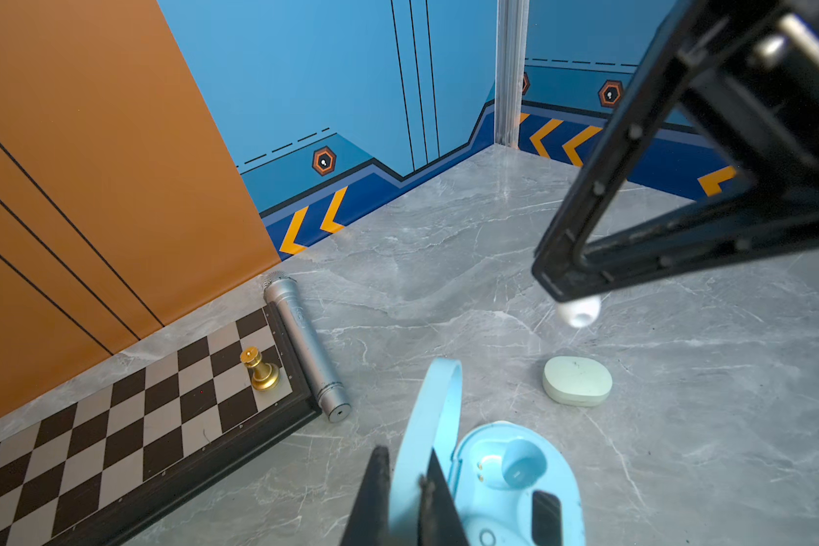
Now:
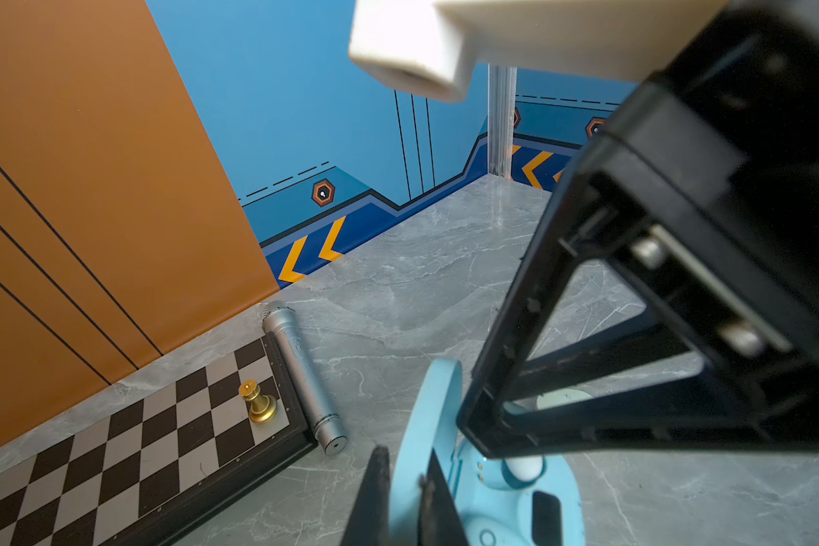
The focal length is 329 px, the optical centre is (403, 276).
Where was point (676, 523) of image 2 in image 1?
[685, 489]
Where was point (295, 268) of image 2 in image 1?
[296, 240]
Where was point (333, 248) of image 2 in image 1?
[335, 219]
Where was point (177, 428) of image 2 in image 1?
[180, 396]
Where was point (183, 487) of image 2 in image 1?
[187, 452]
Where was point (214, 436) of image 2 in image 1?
[217, 403]
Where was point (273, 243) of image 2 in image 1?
[273, 213]
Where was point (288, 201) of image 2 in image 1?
[287, 170]
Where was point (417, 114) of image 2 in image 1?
[421, 78]
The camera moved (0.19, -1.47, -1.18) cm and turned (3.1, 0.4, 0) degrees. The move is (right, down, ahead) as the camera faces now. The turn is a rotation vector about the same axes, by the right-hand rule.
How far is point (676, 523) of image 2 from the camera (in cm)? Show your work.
Same point in image 1: (685, 489)
Lens distortion: small, but non-square pixels can throw off triangulation
Estimated depth ≈ 26.7 cm
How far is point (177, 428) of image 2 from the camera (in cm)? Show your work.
Same point in image 1: (180, 396)
Lens distortion: small, but non-square pixels can throw off triangulation
Estimated depth ≈ 35.8 cm
